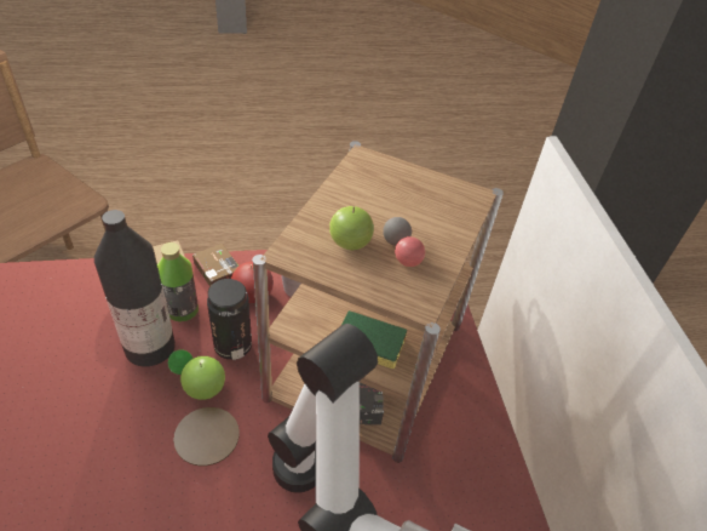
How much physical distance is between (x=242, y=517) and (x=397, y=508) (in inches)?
9.21

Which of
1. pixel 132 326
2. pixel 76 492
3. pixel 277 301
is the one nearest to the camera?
pixel 76 492

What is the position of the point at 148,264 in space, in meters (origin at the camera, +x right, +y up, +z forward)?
(-0.311, 0.001, 0.922)

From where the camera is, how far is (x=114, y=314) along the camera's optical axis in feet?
3.21

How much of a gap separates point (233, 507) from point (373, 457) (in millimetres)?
231

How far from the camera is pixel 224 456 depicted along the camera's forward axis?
959 mm

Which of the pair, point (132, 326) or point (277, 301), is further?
point (277, 301)

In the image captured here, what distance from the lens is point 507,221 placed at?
2.86 m

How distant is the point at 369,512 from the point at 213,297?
0.46 meters

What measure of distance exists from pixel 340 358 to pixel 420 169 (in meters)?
0.42

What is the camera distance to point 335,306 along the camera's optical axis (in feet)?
3.17

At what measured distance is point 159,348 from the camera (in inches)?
41.28

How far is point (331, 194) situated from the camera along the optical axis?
2.961 feet

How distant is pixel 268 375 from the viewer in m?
0.98

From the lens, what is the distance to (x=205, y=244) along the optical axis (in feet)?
8.55

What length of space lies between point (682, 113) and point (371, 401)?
4.593 feet

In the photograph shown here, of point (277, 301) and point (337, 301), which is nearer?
point (337, 301)

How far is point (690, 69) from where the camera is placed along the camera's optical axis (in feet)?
5.47

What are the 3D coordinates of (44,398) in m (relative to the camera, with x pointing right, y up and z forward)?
(-0.513, -0.220, 1.012)

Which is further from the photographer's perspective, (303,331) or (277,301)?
(277,301)

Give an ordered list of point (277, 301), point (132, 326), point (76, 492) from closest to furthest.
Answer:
1. point (76, 492)
2. point (132, 326)
3. point (277, 301)

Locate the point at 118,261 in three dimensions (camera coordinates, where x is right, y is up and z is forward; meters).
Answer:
(-0.346, 0.006, 0.895)

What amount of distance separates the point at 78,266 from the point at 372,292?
2.394 ft
